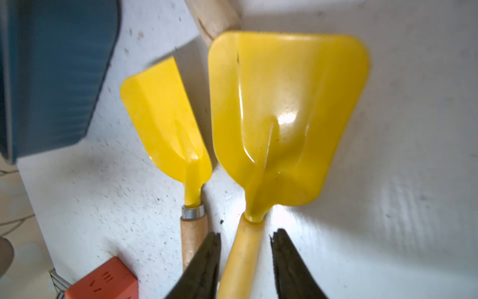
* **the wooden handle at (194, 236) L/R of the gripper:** left
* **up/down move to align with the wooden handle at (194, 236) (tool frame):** down: 3.0cm
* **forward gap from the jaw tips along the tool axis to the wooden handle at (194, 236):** 2.5cm
